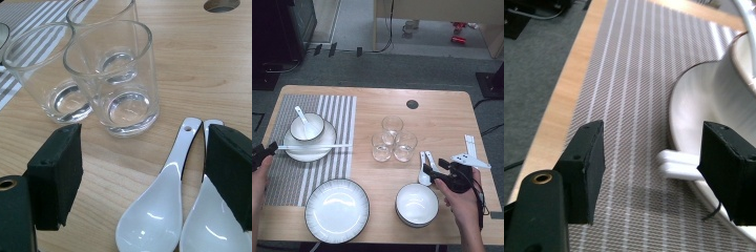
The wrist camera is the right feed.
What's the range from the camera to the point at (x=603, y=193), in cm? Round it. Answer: 15cm
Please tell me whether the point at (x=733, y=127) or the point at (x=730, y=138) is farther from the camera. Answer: the point at (x=733, y=127)
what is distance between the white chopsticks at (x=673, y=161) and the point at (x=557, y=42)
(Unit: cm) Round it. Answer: 125cm
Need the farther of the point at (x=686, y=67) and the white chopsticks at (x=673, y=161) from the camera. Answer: the point at (x=686, y=67)
